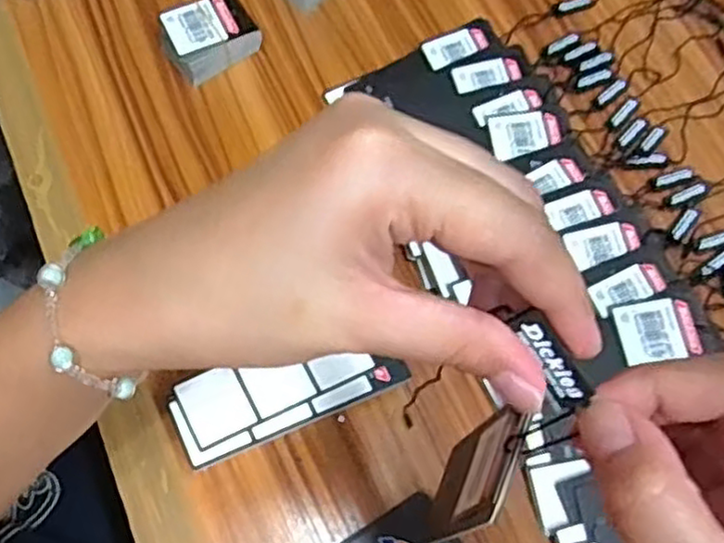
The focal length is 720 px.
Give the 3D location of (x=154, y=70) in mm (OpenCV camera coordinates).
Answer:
(-134, -128, 457)

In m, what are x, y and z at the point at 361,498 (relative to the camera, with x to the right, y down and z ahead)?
(-0.001, 0.119, 0.372)

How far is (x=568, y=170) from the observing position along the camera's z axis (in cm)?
45.4

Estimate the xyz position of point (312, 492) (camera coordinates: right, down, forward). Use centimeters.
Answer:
(-2.6, 11.6, 36.9)

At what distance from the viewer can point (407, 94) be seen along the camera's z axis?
0.467 metres

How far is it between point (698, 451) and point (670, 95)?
33.5 cm

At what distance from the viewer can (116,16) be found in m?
0.473

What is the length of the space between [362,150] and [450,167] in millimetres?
21

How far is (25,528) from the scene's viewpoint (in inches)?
16.48

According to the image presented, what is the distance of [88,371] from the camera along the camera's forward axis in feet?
0.627

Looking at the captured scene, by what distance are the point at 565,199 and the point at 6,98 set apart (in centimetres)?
34.4

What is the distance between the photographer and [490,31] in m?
0.506

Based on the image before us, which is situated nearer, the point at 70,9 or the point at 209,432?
the point at 209,432

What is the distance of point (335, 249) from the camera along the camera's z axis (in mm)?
171

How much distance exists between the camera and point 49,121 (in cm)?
42.9

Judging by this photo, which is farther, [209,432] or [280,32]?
[280,32]

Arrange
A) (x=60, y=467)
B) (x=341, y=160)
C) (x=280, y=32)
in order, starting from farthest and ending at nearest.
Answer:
(x=280, y=32) → (x=60, y=467) → (x=341, y=160)

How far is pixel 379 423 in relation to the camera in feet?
1.276

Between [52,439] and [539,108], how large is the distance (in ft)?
1.168

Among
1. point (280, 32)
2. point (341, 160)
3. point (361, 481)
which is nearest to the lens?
point (341, 160)

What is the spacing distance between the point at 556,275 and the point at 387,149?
5.1cm

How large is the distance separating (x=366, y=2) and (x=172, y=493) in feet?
1.129

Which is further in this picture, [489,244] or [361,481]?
[361,481]
